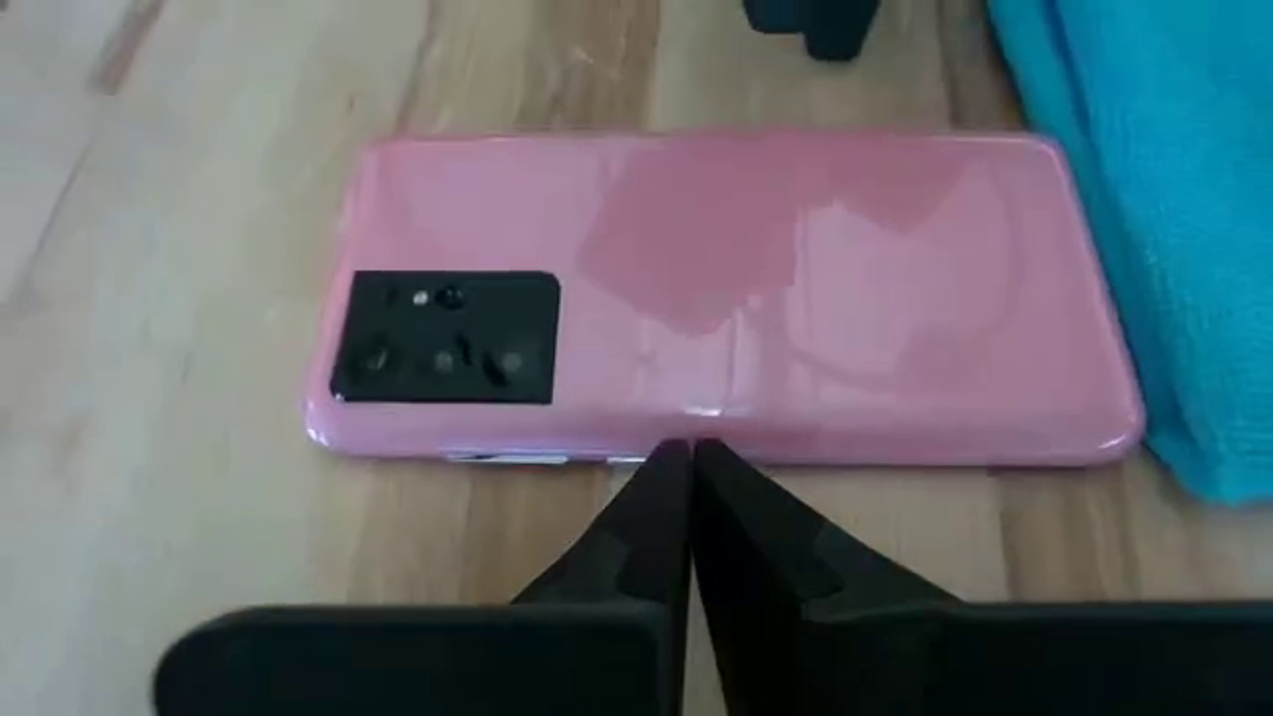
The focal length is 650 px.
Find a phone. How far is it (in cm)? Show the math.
Position in the image: (727, 299)
Edge pixels: (329, 297), (1109, 300)
Span in the image = √((1109 - 329)² + (300 - 297)²) = 780 px
Physical span ≈ 15.0 cm
Distance from the camera = focal length × physical span / span in the image = 650 × 15.0 / 780 = 12.5 cm
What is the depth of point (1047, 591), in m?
0.106
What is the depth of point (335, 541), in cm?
11.4
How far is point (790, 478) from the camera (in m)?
0.116
